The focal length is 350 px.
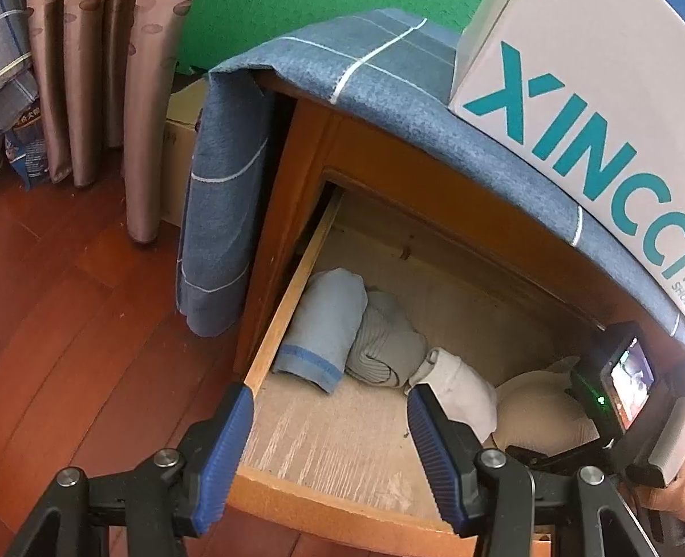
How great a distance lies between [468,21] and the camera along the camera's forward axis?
0.422 metres

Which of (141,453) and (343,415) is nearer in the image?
(343,415)

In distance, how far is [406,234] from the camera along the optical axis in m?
0.379

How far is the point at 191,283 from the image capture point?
0.278m

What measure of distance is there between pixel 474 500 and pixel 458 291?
362 mm

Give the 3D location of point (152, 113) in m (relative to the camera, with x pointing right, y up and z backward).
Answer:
(-0.258, 0.232, -0.393)

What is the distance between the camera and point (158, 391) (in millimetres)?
457

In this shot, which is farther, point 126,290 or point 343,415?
point 126,290

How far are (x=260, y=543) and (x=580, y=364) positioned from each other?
455 millimetres

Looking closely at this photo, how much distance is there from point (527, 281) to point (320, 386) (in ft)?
0.584

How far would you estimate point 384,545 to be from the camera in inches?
4.61

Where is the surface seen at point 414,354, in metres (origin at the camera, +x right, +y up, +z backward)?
(0.062, -0.064, -0.290)

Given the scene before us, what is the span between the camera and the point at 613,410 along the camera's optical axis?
6.47 inches

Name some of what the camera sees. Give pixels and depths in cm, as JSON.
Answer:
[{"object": "open honey-coloured wooden drawer", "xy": [278, 313], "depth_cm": 23.1}, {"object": "underwear", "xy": [535, 410], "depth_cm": 28.6}, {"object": "blue checked cloth", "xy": [364, 56], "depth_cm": 14.7}]

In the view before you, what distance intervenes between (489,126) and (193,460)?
0.166 metres

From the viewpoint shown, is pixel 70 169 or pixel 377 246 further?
pixel 70 169

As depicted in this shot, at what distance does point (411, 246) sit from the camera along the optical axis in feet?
1.276

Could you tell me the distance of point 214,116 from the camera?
145 mm
